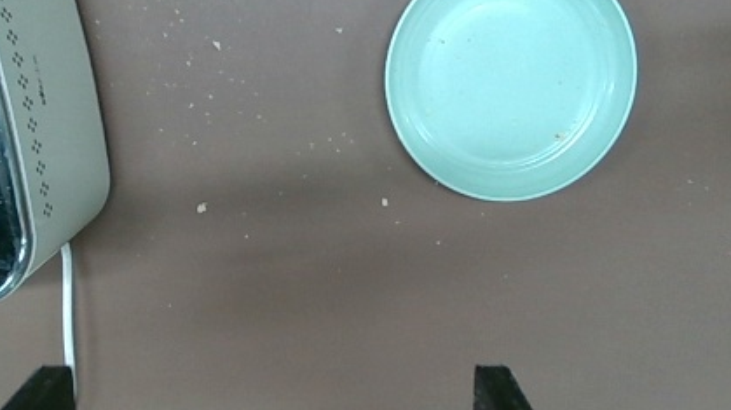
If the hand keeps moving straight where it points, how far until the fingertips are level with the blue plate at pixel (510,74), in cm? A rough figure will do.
About 39 centimeters.

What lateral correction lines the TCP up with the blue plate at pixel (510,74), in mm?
Right 163 millimeters.

